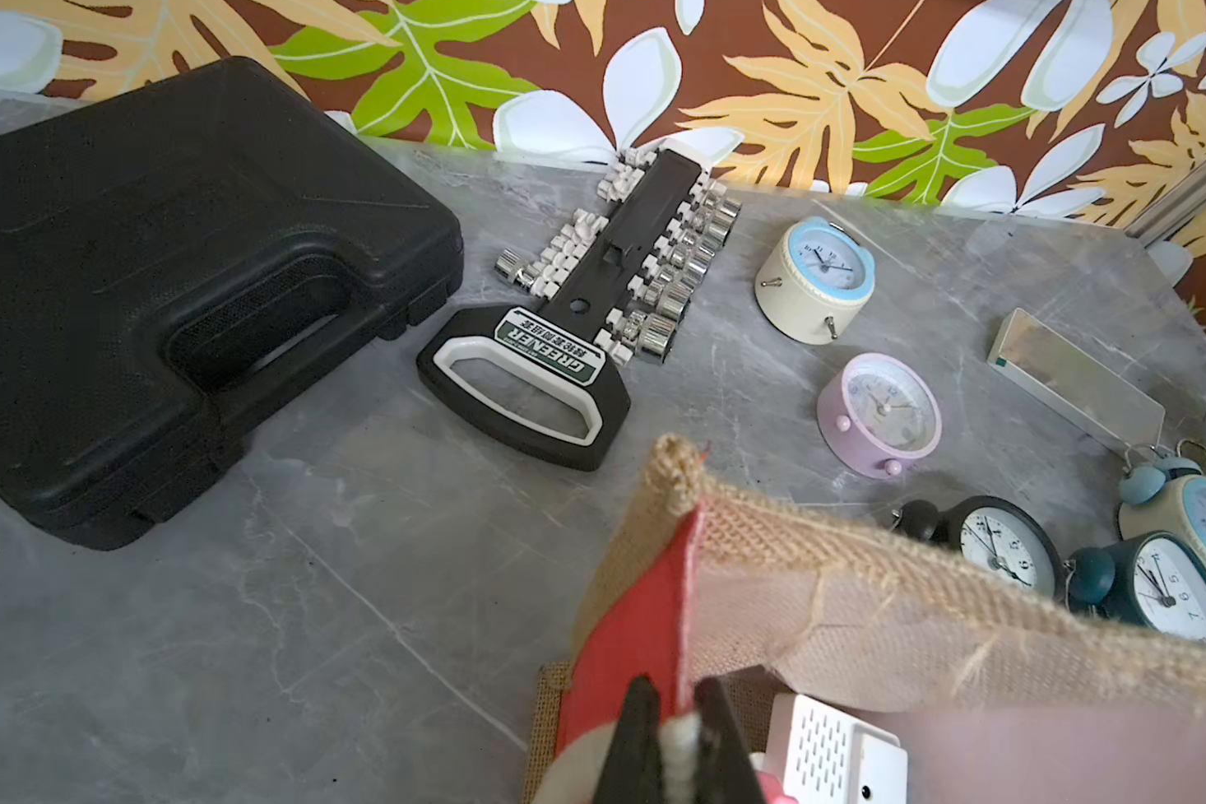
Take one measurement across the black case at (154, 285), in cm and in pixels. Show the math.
Actual size ≈ 18.6 cm
Endpoints: (30, 126), (260, 421)
Size in pixels = √((260 − 30)² + (421 − 126)²) = 374 px
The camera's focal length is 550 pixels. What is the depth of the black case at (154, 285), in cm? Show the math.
Distance from the camera = focal length × actual size ÷ size in pixels = 550 × 18.6 ÷ 374 = 27.4 cm
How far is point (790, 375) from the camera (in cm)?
43.8
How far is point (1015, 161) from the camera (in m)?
0.623
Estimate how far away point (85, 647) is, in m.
0.243
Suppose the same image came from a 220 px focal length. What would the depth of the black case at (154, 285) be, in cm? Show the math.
Distance from the camera = focal length × actual size ÷ size in pixels = 220 × 18.6 ÷ 374 = 10.9 cm
